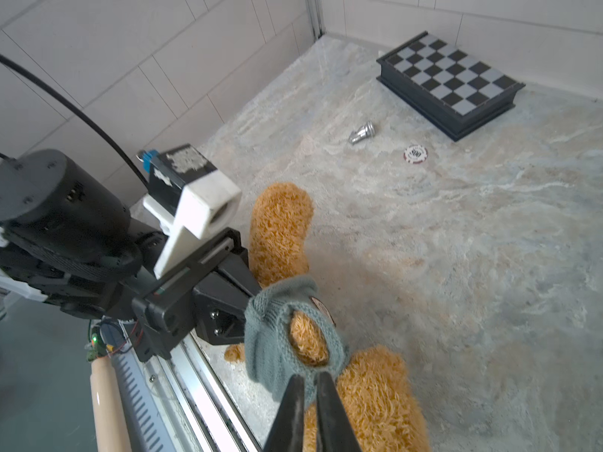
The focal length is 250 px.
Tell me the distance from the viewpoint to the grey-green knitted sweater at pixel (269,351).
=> about 181 mm
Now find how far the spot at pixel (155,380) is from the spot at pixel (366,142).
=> about 536 mm
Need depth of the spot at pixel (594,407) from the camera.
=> about 254 mm
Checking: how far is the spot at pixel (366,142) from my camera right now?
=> about 516 mm
